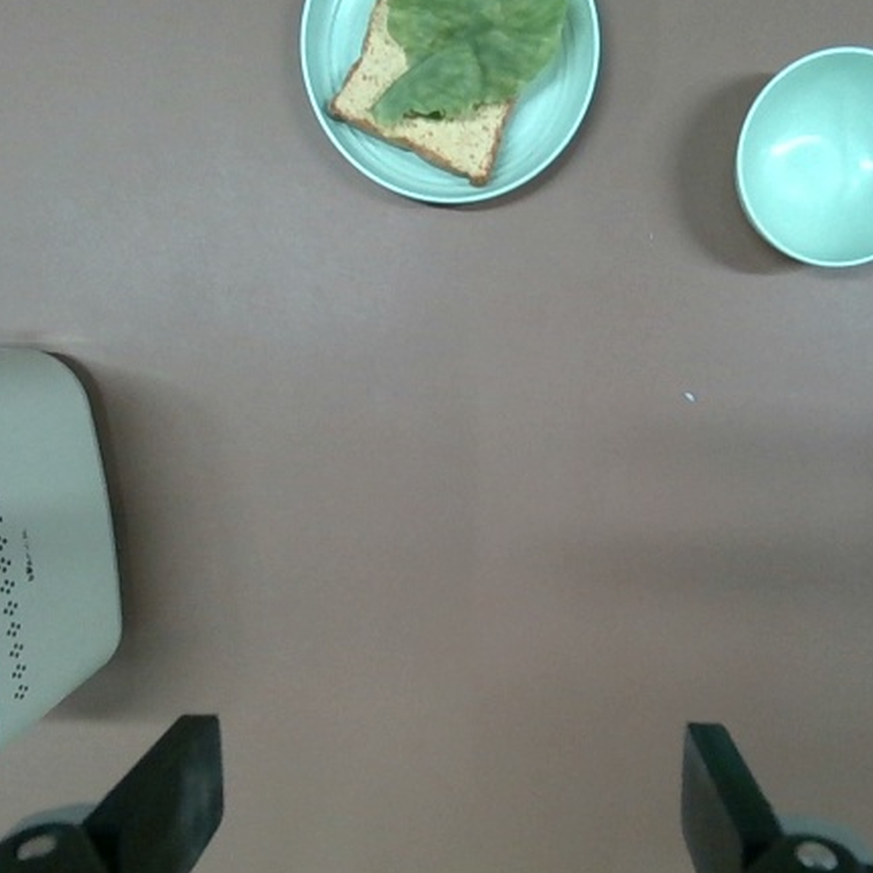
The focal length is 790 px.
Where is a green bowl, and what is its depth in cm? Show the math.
Location: (841, 165)
Edges: (842, 47), (842, 266)
Size in the image = 266 - 47 = 219 px
Real size ≈ 13.6 cm
Distance from the camera = focal length × real size / size in the image = 790 × 13.6 / 219 = 49.1 cm
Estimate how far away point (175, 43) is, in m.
0.538
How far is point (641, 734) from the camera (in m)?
0.619
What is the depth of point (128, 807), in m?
0.116
